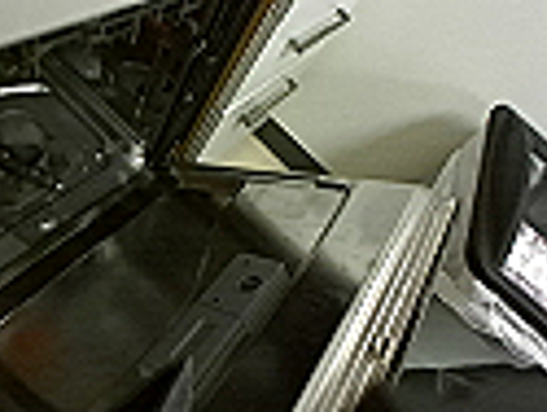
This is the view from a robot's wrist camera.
| the point at (164, 374) observed depth | 10.5 cm |
| the point at (518, 98) observed depth | 96.8 cm |
| the point at (67, 252) observed depth | 73.2 cm |
| the point at (356, 32) observed depth | 106.1 cm |
| the point at (509, 151) observed depth | 78.5 cm |
